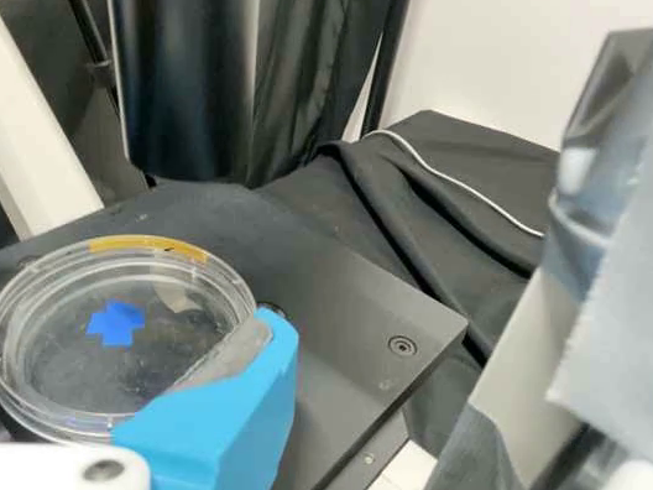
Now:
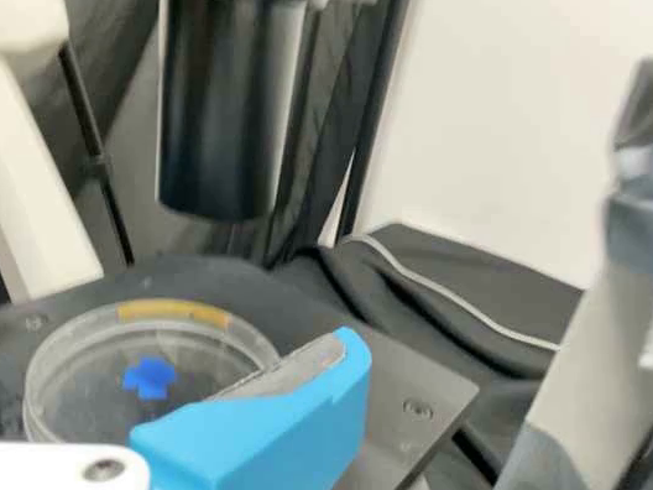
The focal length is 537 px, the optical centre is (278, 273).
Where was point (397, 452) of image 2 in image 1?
[376, 391]
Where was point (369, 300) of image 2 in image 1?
[387, 200]
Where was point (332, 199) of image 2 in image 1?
[359, 87]
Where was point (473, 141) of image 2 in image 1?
[513, 15]
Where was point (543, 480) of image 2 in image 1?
[481, 454]
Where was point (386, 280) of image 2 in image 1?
[408, 178]
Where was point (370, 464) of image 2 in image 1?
[348, 403]
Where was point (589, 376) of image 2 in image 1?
[522, 372]
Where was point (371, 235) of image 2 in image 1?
[396, 127]
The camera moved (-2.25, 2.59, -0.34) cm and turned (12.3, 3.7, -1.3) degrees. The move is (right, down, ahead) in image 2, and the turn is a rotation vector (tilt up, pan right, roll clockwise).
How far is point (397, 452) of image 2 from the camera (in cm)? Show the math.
Match in image 1: (376, 391)
Lens distortion: small
With the camera's turn undone = (376, 391) rotated by (-12.3, -3.7, 1.3) degrees = (342, 520)
Shift in y = 520 - 452 = 68 px
Pixels from centre = 520 - 273 = 247 px
Depth = (focal length × move down - pixels from centre × move ahead) / shift = (537 × 2.59 - 247 × (-0.34)) / 68 = (1390.83 - (-83.98)) / 68 = 1474.81 / 68 = 21.7 cm
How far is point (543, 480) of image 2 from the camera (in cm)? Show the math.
Match in image 1: (481, 454)
Lens distortion: small
With the camera's turn undone = (481, 454) rotated by (-12.3, -3.7, 1.3) degrees = (455, 593)
Shift in y = 593 - 480 = 113 px
Pixels from centre = 593 - 273 = 320 px
Depth = (focal length × move down - pixels from centre × move ahead) / shift = (537 × 2.59 - 320 × (-0.34)) / 113 = (1390.83 - (-108.8)) / 113 = 1499.63 / 113 = 13.3 cm
